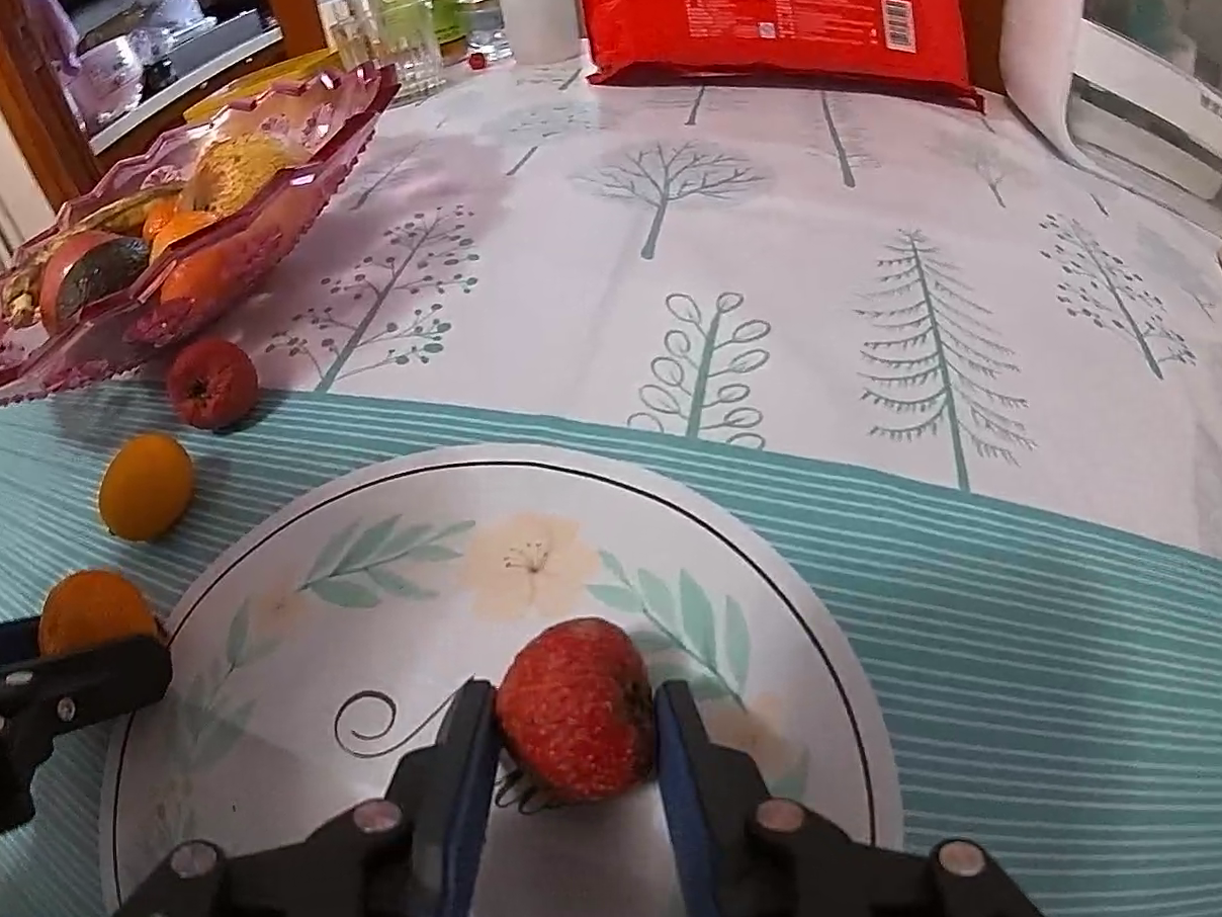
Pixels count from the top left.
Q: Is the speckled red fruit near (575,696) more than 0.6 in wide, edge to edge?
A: yes
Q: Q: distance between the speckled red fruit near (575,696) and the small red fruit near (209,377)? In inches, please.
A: 6.6 in
